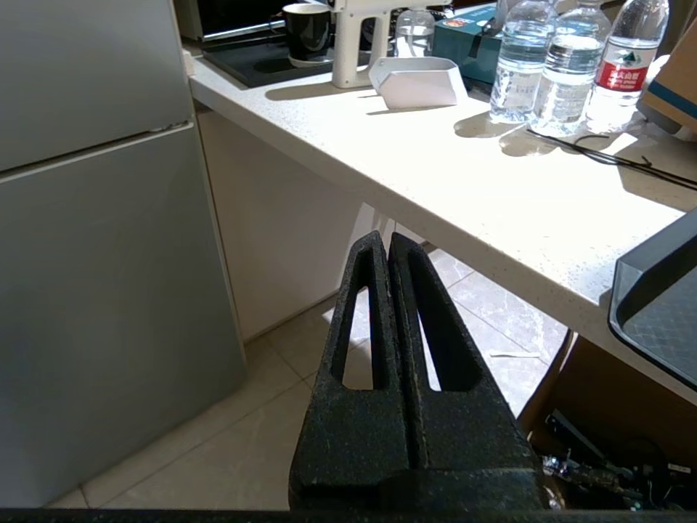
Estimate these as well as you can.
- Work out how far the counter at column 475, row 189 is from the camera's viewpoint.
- 559 millimetres
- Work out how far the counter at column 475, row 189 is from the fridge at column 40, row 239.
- 696 millimetres
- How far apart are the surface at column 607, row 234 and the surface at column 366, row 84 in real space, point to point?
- 520 millimetres
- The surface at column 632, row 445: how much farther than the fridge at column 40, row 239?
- 390 millimetres
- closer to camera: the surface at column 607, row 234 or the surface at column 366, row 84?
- The surface at column 607, row 234
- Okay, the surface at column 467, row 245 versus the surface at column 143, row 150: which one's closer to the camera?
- The surface at column 467, row 245
